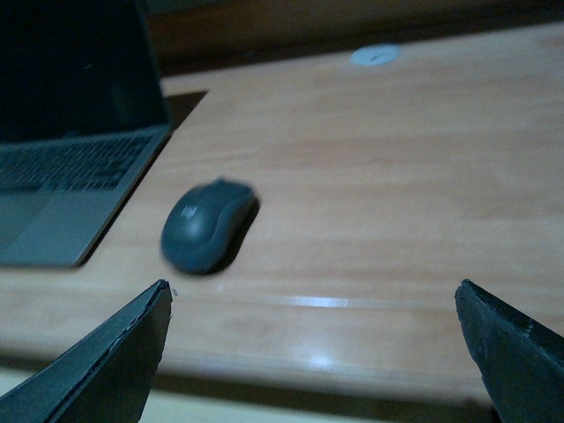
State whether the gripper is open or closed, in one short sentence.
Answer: The gripper is open.
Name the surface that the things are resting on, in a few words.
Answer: A light wooden tabletop
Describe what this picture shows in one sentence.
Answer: A dark computer mouse sits on a light wooden surface beside a partly visible open laptop, with two dark gripper fingers in the foreground.
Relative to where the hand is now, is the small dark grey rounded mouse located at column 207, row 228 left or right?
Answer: left
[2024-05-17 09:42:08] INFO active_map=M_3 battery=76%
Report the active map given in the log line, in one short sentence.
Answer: The active map is M_3.
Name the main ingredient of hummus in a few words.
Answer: Chickpeas
